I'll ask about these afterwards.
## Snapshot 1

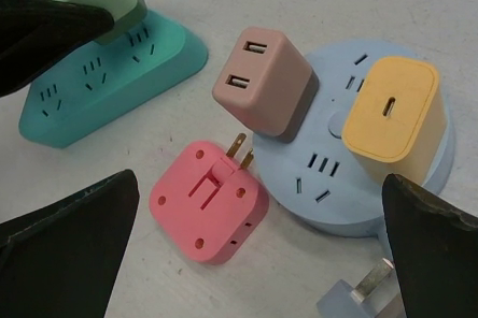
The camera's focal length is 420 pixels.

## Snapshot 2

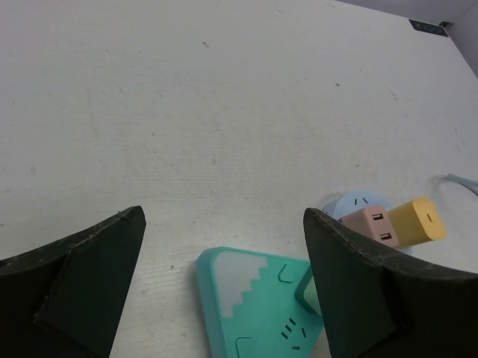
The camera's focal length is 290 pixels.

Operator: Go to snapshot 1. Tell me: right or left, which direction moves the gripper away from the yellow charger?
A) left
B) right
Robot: A)
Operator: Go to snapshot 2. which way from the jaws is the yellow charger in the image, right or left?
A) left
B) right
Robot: B)
